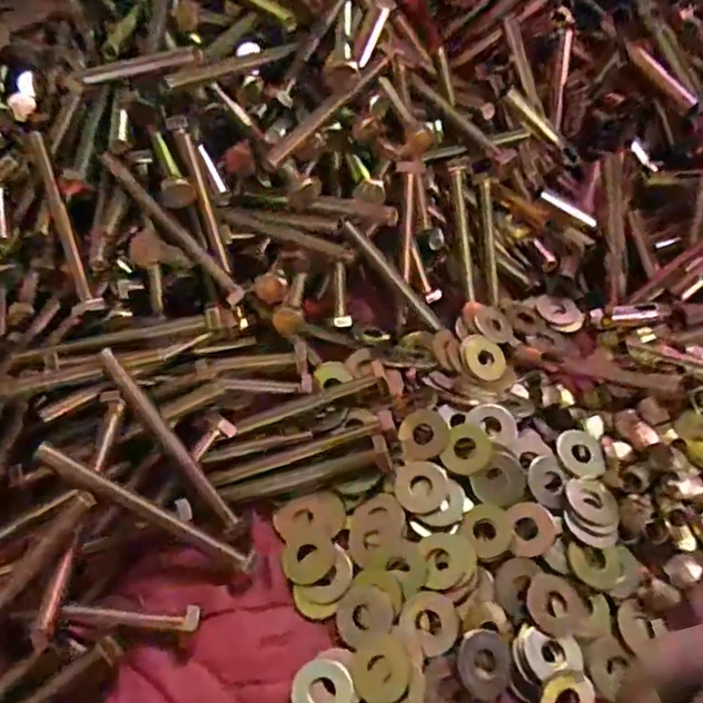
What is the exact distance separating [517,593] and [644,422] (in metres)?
0.105

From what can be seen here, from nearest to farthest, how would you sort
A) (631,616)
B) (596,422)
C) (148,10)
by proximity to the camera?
(631,616) → (596,422) → (148,10)

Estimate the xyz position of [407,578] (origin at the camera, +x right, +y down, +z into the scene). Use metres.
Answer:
(0.024, 0.098, 0.273)

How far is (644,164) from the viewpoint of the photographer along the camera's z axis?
38.3 cm

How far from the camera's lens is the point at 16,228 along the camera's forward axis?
14.17 inches

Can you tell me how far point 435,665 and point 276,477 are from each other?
112 millimetres

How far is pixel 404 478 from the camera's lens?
298 mm

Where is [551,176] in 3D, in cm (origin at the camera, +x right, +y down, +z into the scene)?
(12.7, -11.1, 40.3)

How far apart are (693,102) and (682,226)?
79mm

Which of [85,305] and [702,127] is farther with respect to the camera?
[702,127]

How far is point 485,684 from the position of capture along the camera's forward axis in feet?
0.830

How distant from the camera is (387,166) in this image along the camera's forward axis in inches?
13.61

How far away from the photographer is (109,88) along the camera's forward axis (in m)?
0.359

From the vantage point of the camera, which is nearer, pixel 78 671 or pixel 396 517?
pixel 78 671

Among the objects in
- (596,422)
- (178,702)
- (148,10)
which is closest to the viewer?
(178,702)

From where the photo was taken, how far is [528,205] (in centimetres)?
39.3

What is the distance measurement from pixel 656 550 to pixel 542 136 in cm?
25.2

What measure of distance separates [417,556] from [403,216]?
183 mm

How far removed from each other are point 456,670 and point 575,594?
61mm

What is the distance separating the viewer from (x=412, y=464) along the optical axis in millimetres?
299

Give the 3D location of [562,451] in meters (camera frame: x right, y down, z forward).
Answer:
(0.100, 0.047, 0.302)

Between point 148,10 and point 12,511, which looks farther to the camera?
point 148,10

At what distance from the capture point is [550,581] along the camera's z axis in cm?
27.3
